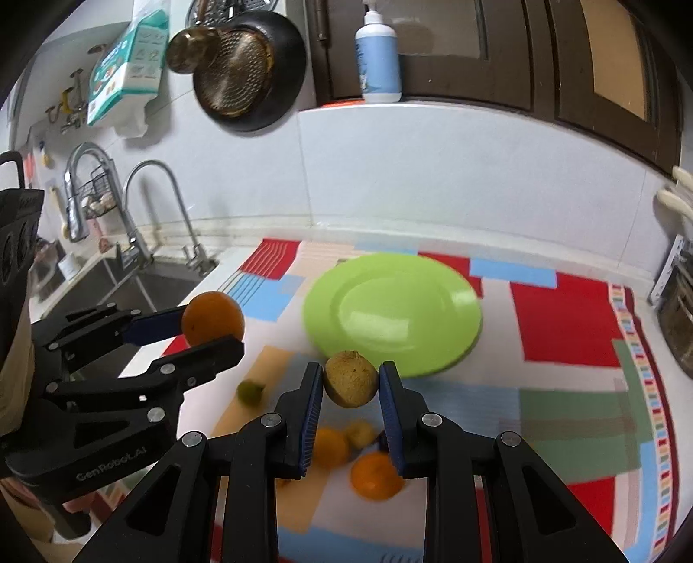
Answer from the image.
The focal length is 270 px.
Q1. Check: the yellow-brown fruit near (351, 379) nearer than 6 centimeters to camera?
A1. No

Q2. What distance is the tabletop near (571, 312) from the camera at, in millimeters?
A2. The tabletop near (571, 312) is at a depth of 296 millimeters.

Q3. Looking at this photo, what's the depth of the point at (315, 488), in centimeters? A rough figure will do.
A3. In this image, the depth of the point at (315, 488) is roughly 18 centimeters.

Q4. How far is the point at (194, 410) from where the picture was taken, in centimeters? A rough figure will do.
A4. From the lens, the point at (194, 410) is about 24 centimeters away.

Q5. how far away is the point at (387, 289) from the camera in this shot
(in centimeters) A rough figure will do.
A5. The point at (387, 289) has a depth from the camera of 36 centimeters.

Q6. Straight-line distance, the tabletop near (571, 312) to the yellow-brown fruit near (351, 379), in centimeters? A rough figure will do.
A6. The actual distance between the tabletop near (571, 312) and the yellow-brown fruit near (351, 379) is close to 38 centimeters.

